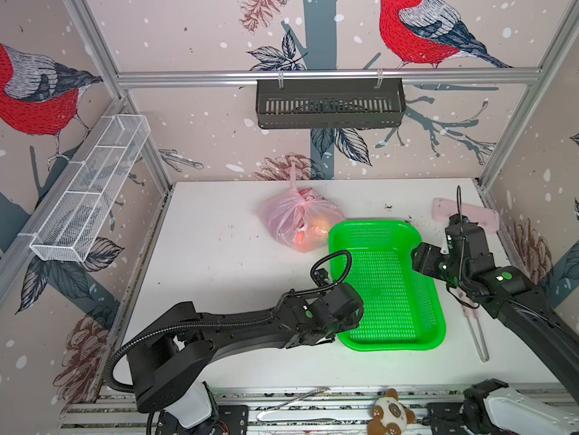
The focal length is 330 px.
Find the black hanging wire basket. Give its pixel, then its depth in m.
(280, 103), 0.974 m
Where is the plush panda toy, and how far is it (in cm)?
(389, 415), 72.9 cm
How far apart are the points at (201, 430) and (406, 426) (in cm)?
43.1
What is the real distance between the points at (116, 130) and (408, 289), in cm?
93.9
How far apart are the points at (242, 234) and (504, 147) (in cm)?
93.8
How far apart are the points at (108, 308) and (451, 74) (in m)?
1.173
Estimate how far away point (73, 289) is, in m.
0.809
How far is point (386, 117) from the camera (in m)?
0.973
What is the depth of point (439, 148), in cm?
119.7
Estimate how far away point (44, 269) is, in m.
0.724
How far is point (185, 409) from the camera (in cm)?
57.2
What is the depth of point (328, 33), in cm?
91.5
